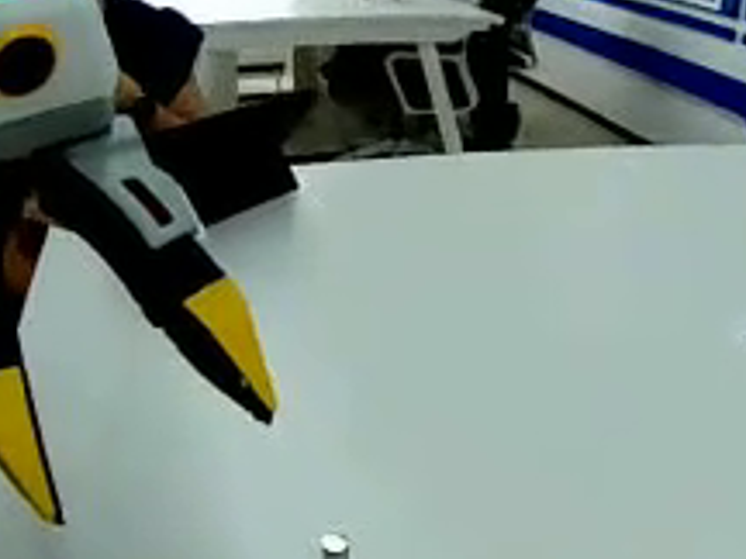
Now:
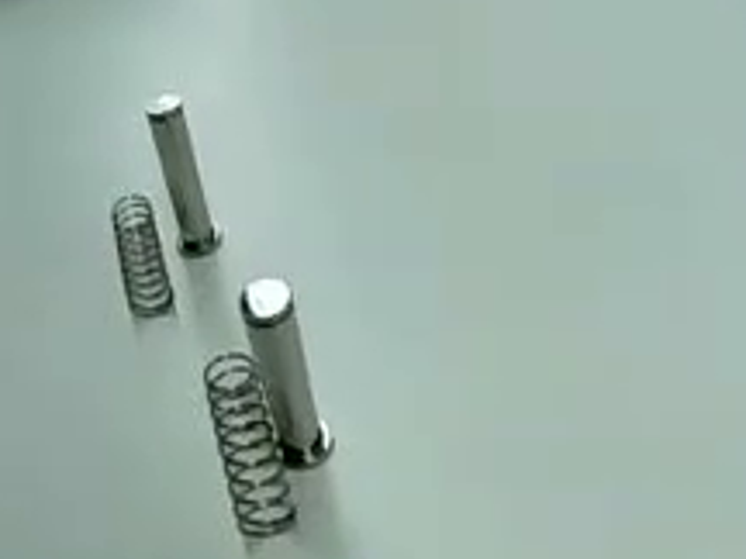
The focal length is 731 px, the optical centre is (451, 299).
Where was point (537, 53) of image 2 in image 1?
[596, 450]
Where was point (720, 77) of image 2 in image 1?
[740, 474]
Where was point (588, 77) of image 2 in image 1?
[635, 479]
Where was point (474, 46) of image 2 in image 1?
[546, 440]
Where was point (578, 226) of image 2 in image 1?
out of view
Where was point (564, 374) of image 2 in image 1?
out of view
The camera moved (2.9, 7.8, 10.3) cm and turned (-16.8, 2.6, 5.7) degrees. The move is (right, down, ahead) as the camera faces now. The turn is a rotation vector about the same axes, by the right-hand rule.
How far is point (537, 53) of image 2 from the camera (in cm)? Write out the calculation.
Same point in image 1: (596, 450)
Lens distortion: too large to triangulate
Estimated depth: about 35.2 cm
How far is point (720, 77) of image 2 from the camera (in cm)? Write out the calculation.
Same point in image 1: (740, 474)
Lens distortion: too large to triangulate
Estimated depth: about 34.4 cm
